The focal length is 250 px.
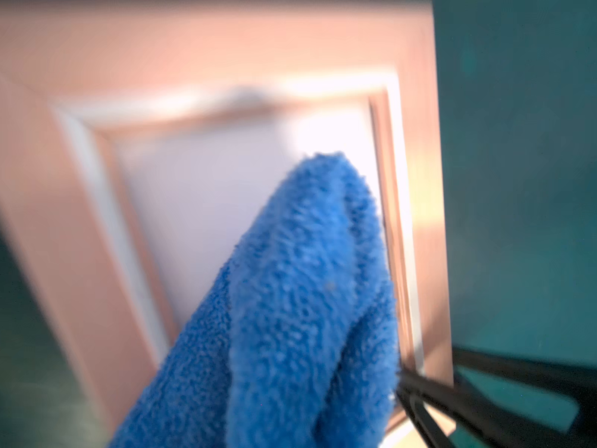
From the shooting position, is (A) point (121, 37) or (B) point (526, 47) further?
(B) point (526, 47)

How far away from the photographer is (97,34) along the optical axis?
6.2 centimetres

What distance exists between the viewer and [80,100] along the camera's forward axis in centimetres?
6.2

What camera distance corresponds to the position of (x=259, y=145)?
0.091 m

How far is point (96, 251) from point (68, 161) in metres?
0.023

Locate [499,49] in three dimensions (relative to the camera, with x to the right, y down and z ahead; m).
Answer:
(0.110, -0.090, 0.142)

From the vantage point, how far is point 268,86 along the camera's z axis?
8.3 centimetres

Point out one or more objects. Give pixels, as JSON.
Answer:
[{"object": "cloth", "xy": [288, 310]}]

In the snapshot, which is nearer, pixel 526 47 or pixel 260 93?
pixel 260 93

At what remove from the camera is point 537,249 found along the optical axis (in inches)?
7.36

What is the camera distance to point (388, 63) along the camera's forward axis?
0.326 ft

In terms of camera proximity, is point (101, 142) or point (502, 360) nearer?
point (101, 142)

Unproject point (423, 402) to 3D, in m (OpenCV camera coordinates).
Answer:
(0.063, 0.084, 0.124)

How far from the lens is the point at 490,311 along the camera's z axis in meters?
0.176

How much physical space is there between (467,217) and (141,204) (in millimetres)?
168

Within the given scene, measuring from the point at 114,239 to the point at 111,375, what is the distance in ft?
0.135

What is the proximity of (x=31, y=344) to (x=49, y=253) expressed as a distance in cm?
3.9

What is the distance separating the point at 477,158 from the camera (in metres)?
0.147
